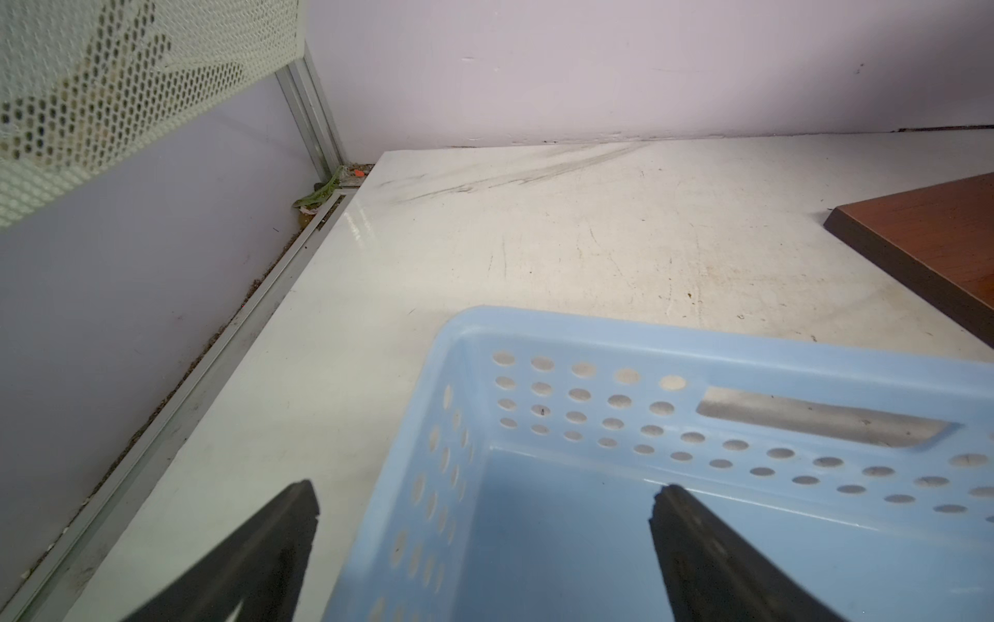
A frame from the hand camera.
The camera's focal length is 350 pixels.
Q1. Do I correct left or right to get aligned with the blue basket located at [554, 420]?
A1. right

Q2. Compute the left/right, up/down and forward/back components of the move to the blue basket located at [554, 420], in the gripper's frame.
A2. right by 1.2 inches, down by 1.2 inches, forward by 2.4 inches

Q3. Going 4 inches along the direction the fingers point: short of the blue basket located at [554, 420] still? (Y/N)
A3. N

